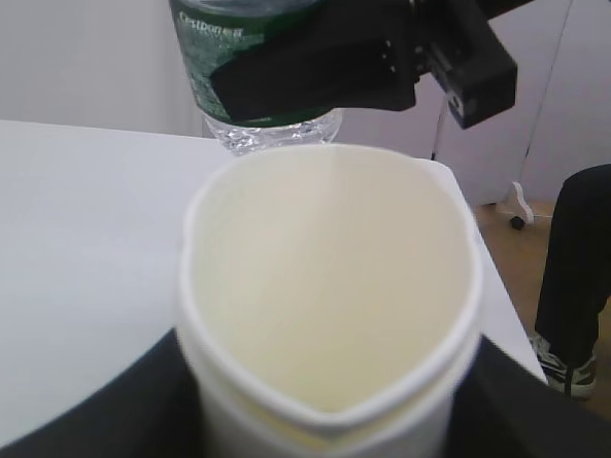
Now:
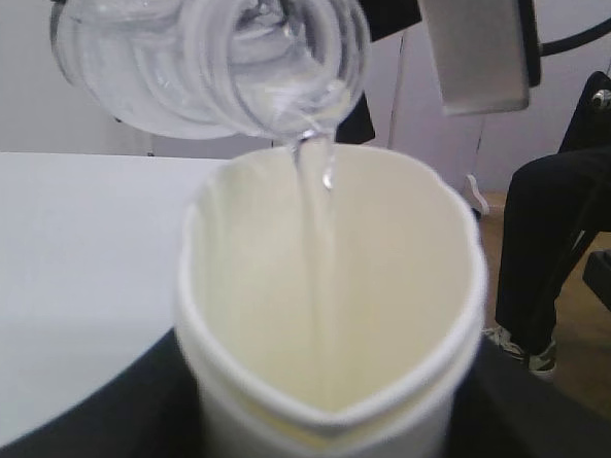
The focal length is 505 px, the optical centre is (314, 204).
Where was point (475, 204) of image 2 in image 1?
[520, 213]
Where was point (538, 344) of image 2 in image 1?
[578, 357]
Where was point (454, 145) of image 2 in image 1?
[502, 151]
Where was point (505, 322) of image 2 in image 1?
[545, 332]
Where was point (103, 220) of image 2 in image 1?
[168, 197]
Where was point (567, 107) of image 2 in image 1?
out of view
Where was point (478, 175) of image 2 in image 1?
[525, 183]
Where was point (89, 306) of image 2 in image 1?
[157, 271]
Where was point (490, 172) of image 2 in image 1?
[538, 180]
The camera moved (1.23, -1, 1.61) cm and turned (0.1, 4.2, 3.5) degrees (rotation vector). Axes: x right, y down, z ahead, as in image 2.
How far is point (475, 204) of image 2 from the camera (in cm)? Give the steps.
Same point in image 1: (520, 213)
Lens distortion: small
With the camera's turn undone = (520, 213) rotated by (-0.1, -4.2, -3.5) degrees = (478, 202)
Disparity in x = 478 - 475 = 3 px, too small to triangulate
Depth ≈ 203.3 cm
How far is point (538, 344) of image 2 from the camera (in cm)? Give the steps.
Same point in image 1: (578, 357)
Lens distortion: small
With the camera's turn undone = (578, 357) rotated by (-0.1, -4.2, -3.5) degrees = (541, 338)
Disparity in y = 338 - 344 = -6 px, too small to triangulate
Depth ≈ 120.0 cm
